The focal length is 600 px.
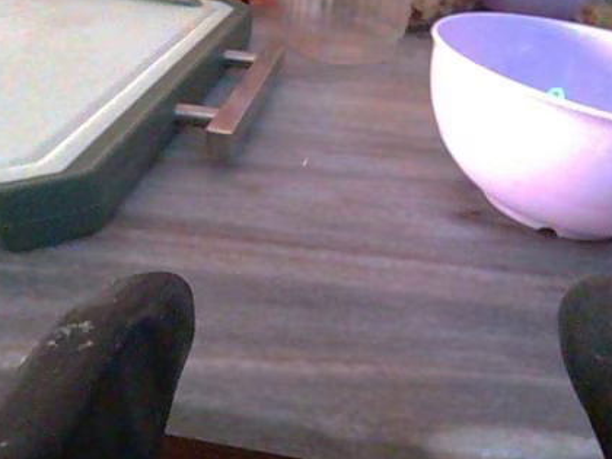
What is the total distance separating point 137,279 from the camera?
3.63 inches

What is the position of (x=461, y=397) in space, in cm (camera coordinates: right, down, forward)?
(4.2, 4.6, 15.6)

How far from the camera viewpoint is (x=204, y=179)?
0.241m

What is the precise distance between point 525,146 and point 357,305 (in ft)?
0.254

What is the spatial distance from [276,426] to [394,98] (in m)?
0.247

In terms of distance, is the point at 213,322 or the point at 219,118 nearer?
the point at 213,322

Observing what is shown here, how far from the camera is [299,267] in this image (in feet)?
0.650

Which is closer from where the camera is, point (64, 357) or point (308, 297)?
point (64, 357)

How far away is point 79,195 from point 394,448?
0.404 feet

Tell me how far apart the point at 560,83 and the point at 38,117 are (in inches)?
9.16

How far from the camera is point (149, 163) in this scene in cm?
23.9

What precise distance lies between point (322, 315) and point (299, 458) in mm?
46

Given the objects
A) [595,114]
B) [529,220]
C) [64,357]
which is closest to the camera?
[64,357]

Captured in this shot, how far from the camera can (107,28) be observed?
328 mm

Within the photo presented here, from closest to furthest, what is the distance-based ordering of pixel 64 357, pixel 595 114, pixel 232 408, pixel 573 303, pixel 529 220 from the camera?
pixel 64 357
pixel 573 303
pixel 232 408
pixel 595 114
pixel 529 220

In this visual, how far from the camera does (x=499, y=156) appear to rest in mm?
204

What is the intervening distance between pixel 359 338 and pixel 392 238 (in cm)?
5.8

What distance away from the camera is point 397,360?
0.165 m

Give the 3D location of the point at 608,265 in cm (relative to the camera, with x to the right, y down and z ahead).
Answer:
(11.5, 1.4, 21.8)

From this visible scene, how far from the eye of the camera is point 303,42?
398 millimetres

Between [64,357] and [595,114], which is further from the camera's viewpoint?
[595,114]

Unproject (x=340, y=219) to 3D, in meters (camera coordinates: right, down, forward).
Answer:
(0.013, -0.003, 0.226)

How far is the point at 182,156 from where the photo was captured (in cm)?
25.5
